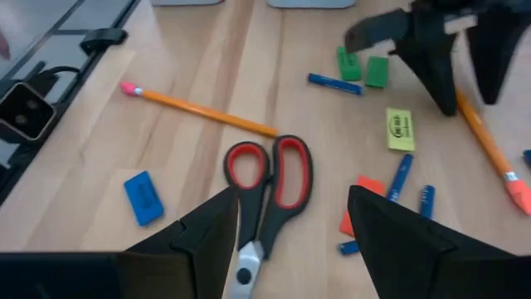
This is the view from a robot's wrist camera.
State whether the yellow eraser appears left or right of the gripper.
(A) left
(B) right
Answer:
(B) right
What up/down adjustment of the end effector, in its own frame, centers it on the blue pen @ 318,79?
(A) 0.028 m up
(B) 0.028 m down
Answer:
(A) 0.028 m up
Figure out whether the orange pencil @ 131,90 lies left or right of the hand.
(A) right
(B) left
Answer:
(B) left
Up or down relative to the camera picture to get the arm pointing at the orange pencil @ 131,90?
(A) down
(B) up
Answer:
(B) up
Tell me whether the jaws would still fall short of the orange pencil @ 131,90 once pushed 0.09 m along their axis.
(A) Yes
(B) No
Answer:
(A) Yes
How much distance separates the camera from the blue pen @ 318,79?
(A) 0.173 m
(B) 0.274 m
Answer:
(B) 0.274 m
